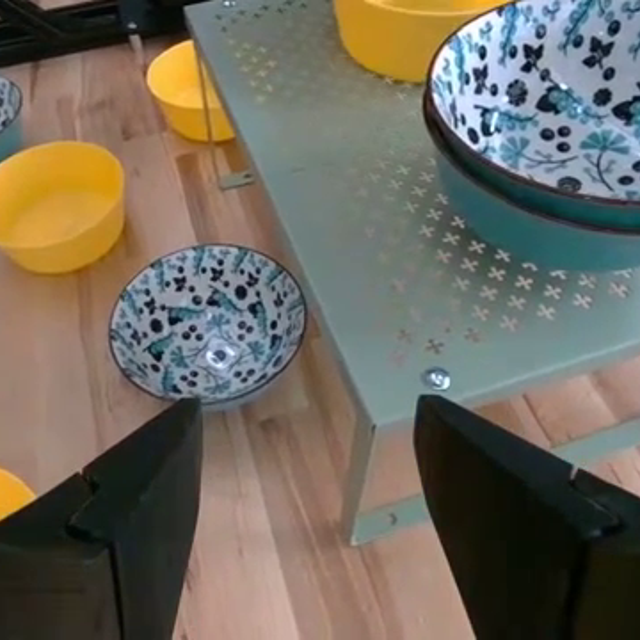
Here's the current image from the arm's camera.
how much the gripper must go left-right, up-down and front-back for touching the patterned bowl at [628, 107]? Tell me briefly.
Shift 14.1 cm right, 5.6 cm up and 15.5 cm forward.
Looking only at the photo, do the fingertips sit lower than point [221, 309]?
Yes.
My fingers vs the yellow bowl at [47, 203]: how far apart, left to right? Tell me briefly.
Looks like 19.4 cm left.
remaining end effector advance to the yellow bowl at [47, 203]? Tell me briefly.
I'd say 40.0 cm.
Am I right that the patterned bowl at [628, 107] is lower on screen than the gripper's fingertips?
No.
